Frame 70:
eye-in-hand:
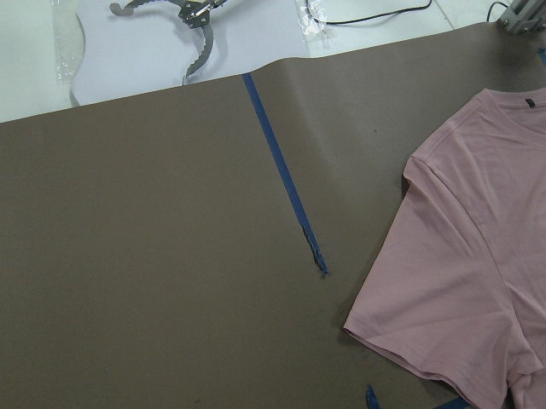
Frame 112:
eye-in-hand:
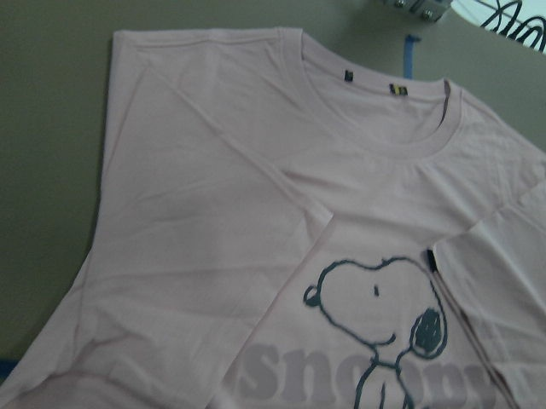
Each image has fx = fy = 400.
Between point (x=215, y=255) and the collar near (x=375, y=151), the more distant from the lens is the collar near (x=375, y=151).
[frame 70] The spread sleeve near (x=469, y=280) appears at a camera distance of 404 millimeters.
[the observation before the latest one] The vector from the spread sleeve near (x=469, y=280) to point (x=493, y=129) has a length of 197 millimeters.
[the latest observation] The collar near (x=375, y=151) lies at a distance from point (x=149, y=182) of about 191 millimeters.
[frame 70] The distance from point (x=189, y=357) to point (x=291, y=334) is 94 millimeters.
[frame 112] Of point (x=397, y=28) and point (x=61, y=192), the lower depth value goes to point (x=61, y=192).
